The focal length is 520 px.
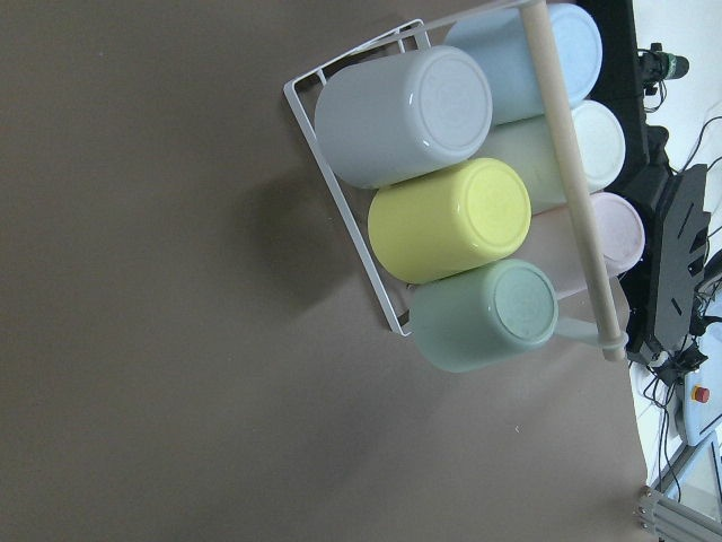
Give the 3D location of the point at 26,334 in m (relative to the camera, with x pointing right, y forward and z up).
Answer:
(-0.199, 0.311, -0.036)

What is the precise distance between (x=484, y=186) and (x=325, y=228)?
6.22 inches

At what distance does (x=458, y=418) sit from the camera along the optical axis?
53.4 centimetres

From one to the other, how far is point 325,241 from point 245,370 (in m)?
0.117

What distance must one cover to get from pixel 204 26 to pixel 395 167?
16.8 cm

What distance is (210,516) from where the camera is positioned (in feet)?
1.301

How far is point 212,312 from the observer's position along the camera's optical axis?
37.2 cm

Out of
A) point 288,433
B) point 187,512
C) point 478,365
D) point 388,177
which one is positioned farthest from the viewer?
point 288,433

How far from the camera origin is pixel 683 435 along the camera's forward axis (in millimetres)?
1027

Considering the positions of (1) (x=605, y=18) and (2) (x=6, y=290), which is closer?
(2) (x=6, y=290)

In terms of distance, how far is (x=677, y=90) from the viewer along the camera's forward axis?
80.2 centimetres

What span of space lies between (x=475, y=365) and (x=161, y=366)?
21.3 cm

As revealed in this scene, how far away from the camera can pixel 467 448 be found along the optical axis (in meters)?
0.549

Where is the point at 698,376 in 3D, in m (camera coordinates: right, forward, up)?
(0.648, 1.005, -0.197)

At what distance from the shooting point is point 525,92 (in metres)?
0.307

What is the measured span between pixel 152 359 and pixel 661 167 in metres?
0.604

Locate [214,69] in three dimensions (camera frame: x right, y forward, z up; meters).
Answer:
(-0.097, 0.347, 0.135)

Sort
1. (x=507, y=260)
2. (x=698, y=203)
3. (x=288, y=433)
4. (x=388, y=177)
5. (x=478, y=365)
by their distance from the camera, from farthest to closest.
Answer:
(x=698, y=203), (x=288, y=433), (x=478, y=365), (x=507, y=260), (x=388, y=177)

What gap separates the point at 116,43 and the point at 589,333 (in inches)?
13.98

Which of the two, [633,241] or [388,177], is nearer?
[388,177]

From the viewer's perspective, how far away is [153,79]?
32.8 centimetres

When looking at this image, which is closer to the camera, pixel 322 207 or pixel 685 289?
pixel 322 207

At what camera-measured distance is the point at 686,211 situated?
0.661m
